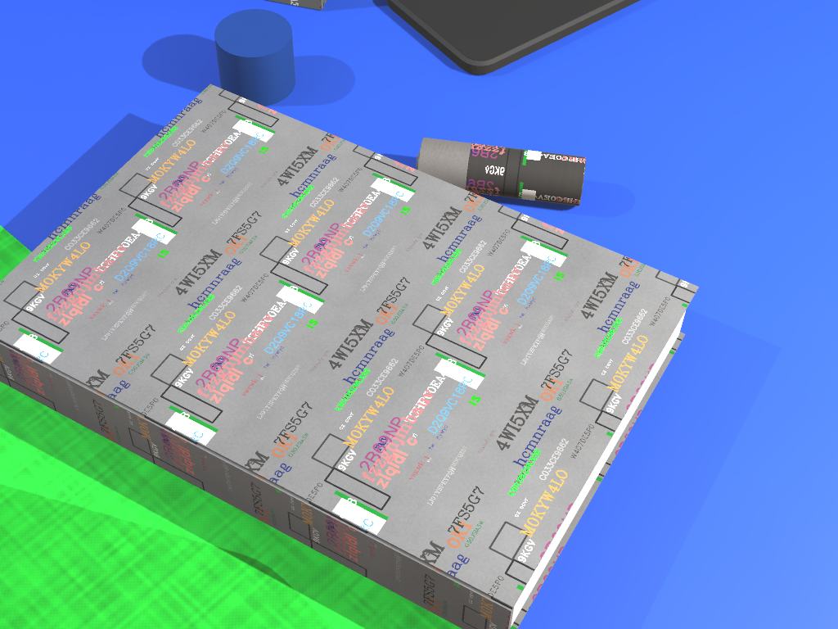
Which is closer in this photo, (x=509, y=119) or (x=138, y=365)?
(x=138, y=365)

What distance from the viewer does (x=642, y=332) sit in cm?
46.5

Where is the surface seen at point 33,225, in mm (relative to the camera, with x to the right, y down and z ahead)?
(-161, -37, 535)

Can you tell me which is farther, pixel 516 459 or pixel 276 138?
pixel 276 138

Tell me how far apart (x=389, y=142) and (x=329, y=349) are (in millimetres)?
147

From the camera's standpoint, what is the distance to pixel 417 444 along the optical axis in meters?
0.432

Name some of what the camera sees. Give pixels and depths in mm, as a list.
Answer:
- battery (504, 170): 536 mm

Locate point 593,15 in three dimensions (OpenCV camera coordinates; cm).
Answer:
(8.5, -14.6, 62.5)

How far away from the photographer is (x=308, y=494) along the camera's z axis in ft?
1.372

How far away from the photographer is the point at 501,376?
45.1 centimetres

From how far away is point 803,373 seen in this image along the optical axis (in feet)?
1.620

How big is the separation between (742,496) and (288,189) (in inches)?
8.26

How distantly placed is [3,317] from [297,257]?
0.109 m

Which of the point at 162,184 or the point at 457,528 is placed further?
the point at 162,184

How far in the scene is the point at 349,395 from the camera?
444 millimetres

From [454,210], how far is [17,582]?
0.212 m

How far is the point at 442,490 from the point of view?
420 mm

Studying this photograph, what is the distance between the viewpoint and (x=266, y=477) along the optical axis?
0.422 metres
